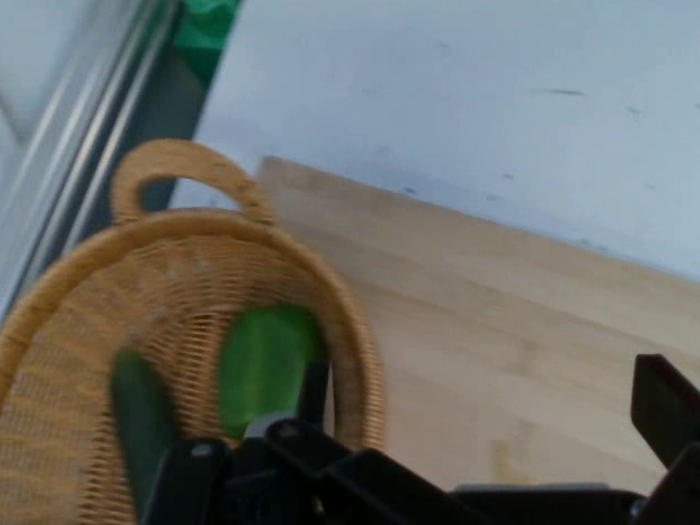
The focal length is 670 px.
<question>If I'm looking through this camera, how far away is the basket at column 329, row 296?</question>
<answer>0.410 m</answer>
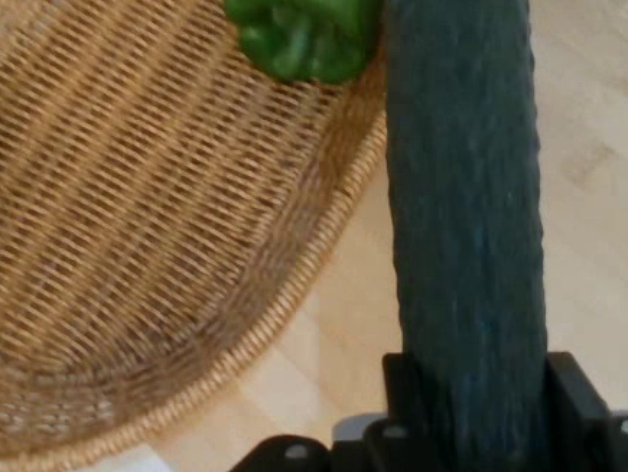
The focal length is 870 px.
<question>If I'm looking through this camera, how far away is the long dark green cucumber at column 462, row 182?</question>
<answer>0.166 m</answer>
